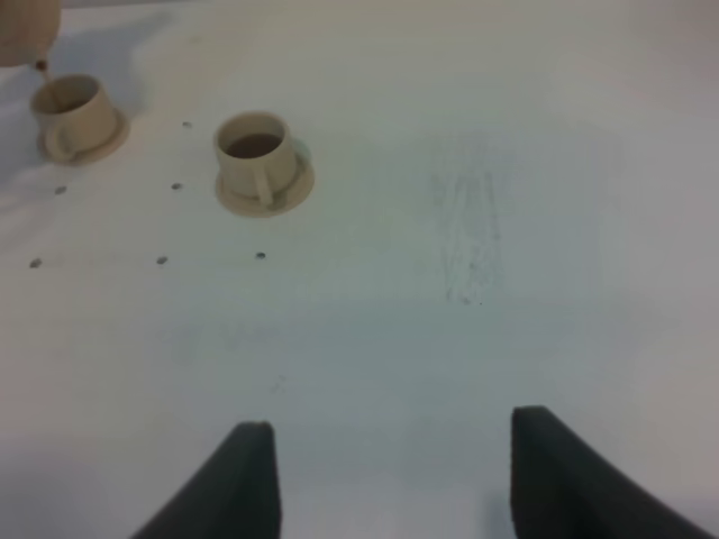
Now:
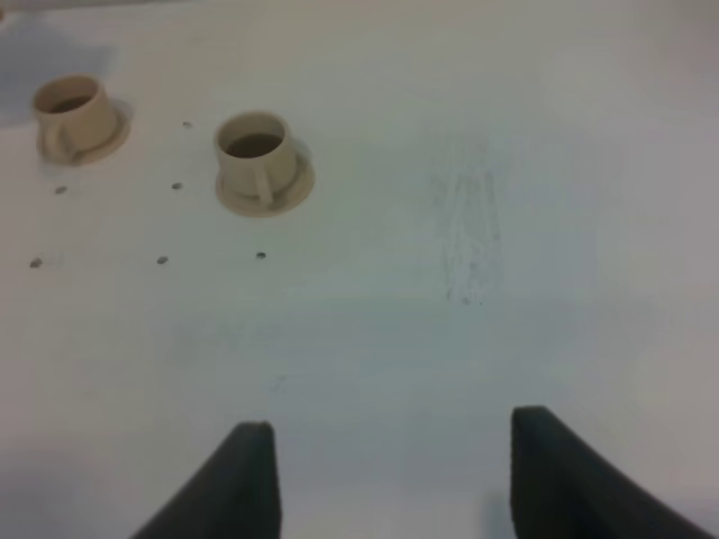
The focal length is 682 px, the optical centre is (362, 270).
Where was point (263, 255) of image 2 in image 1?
[262, 255]
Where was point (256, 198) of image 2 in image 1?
[256, 198]
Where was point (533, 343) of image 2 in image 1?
[532, 343]
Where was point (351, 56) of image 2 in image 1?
[351, 57]
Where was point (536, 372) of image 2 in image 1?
[536, 372]
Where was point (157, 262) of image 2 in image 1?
[156, 262]
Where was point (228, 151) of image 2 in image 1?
[228, 151]
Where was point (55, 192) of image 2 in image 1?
[55, 192]
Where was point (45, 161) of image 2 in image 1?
[45, 161]
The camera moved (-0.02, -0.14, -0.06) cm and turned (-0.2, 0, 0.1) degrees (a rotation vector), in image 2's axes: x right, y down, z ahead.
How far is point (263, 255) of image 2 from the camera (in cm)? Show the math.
Same point in image 1: (262, 255)
Lens distortion: small
Corrected for the turn = (262, 255) rotated by (0.2, 0, -0.1) degrees = (262, 253)
Parallax in y = 253 - 255 = -2 px, too small to triangulate
Depth ~ 42.6 cm
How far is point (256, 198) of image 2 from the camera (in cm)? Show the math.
Same point in image 1: (256, 198)
Lens distortion: small
Corrected for the turn = (256, 198) rotated by (0.2, 0, -0.1) degrees = (256, 196)
Parallax in y = 196 - 198 = -2 px, too small to triangulate
Depth ~ 45.5 cm
